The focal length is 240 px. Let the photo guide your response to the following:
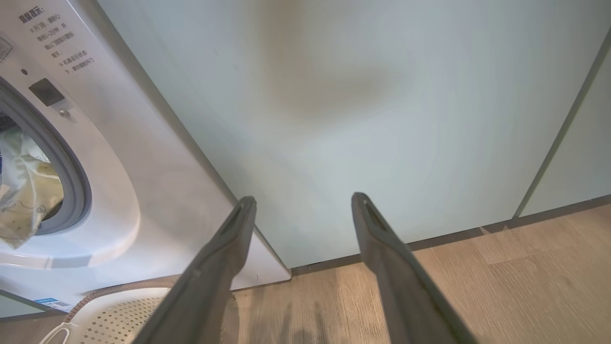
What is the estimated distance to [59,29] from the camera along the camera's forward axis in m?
0.160

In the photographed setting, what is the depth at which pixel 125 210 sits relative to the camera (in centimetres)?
32.4

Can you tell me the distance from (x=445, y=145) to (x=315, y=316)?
388 mm

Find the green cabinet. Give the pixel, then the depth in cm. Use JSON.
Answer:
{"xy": [381, 96], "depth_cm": 22.4}

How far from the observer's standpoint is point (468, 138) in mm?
269

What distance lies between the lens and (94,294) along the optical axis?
45.5 centimetres

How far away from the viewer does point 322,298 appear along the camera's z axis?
474mm

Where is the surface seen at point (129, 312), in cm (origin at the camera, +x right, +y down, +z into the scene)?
(-37.5, 30.4, 49.0)

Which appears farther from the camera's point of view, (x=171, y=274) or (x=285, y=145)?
(x=171, y=274)

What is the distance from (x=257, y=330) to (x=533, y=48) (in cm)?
59.0

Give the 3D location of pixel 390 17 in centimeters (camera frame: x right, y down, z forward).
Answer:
(6.9, -12.1, 17.9)

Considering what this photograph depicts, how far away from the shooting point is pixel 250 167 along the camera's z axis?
0.269 meters

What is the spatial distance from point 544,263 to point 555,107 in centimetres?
33.5

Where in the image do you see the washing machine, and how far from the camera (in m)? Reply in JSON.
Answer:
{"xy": [143, 190], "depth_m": 0.277}

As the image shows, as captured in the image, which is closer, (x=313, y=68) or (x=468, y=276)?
(x=313, y=68)

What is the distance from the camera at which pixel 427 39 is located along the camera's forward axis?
7.60 inches

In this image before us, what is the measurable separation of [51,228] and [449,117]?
579mm

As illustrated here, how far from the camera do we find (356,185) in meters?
0.307

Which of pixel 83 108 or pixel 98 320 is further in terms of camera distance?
pixel 98 320
